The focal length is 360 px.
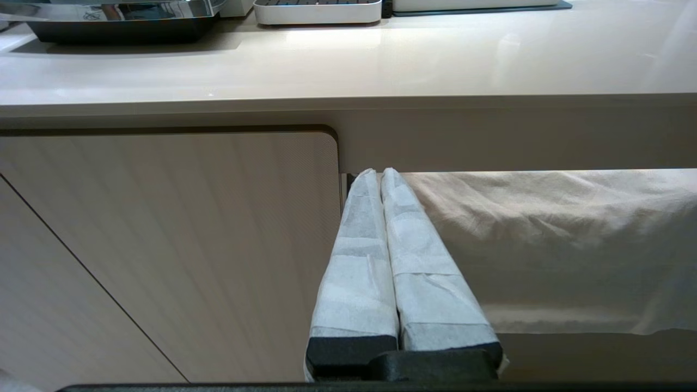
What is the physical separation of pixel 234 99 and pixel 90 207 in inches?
10.48

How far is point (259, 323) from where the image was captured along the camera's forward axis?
0.665 metres

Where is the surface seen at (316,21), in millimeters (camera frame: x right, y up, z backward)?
(-49, 259, -513)

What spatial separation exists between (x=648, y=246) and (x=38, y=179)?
0.975 metres

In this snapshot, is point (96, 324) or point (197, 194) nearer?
point (197, 194)

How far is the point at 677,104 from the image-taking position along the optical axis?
36.3cm

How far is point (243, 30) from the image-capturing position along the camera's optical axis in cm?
51.2

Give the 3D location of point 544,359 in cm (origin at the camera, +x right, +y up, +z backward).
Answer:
(45.5, -37.3, -82.4)

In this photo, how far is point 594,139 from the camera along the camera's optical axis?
1.294 ft

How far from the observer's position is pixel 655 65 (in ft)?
1.320

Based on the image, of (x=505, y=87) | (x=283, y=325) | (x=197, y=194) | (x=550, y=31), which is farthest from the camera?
(x=283, y=325)

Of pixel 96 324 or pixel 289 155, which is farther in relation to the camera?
pixel 96 324

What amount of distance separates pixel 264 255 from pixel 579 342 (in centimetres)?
69.6

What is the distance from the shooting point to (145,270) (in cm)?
54.9

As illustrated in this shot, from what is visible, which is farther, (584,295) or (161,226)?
(584,295)

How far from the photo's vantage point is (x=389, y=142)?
0.398m

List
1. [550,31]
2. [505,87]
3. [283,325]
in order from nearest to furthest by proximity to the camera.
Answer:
[505,87] → [550,31] → [283,325]

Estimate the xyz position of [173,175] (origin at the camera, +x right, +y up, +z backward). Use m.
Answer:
(-0.206, 0.029, -0.415)

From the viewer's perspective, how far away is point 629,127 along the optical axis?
38.2 centimetres

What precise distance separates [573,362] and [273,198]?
2.766 feet

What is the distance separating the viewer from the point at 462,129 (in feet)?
1.262

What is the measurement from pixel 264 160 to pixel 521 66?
0.313 m

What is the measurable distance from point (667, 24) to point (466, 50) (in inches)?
12.47
